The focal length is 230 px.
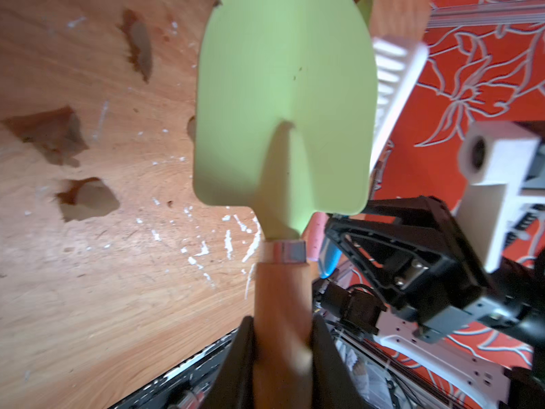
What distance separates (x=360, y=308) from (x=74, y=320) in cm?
51.2

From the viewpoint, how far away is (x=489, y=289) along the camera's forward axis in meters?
0.155

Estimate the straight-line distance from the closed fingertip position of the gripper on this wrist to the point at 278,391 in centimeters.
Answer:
2.6

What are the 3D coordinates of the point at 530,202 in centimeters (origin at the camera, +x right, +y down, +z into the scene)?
(16.3, -0.1, 13.9)

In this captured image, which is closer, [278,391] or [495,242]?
[278,391]

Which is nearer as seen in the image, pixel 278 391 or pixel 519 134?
pixel 278 391

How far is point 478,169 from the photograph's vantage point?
0.474ft

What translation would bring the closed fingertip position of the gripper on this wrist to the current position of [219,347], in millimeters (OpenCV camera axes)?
(-71, 124, 204)

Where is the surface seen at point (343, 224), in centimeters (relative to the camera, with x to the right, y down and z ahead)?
(5.9, 1.5, 18.7)

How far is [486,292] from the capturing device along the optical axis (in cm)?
15.4

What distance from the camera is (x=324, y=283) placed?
583 mm

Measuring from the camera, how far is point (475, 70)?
628 mm

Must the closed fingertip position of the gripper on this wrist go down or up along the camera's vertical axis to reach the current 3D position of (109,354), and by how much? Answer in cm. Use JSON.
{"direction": "down", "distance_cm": 6.0}

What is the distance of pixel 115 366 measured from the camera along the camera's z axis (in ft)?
0.623

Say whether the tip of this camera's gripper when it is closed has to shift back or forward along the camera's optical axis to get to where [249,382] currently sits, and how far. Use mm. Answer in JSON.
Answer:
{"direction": "back", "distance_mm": 21}

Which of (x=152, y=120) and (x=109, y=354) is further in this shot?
(x=109, y=354)

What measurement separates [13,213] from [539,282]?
13.54 inches

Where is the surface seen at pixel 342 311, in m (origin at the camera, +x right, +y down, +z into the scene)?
(0.164, 0.233, 0.535)

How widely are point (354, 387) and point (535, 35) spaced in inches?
37.03

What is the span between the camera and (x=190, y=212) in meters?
0.200

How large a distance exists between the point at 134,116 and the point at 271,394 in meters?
0.154

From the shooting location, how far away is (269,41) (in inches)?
3.19

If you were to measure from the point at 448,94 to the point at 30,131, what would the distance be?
897mm

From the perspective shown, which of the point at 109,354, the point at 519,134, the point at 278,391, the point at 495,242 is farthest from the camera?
the point at 109,354

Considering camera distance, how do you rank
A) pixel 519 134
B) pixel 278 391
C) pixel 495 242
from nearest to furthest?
pixel 278 391, pixel 519 134, pixel 495 242

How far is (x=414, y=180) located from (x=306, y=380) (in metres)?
0.799

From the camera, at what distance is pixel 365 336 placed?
49.6cm
